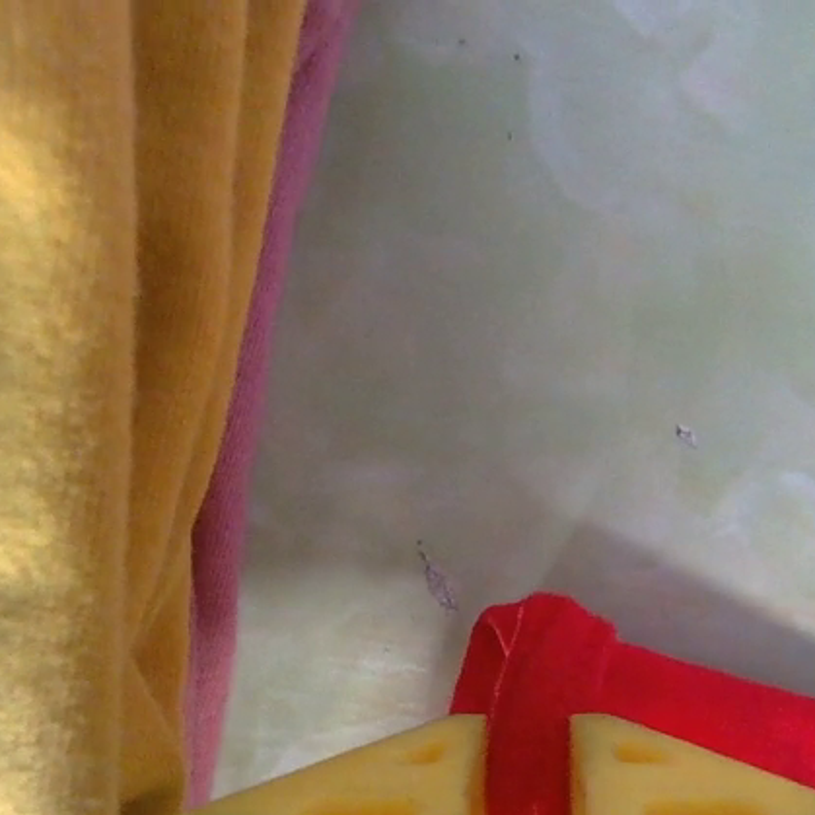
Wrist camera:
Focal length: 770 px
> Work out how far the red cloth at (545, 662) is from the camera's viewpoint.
3.9 inches
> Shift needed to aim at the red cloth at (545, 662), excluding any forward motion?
right 0.1 inches / up 0.1 inches
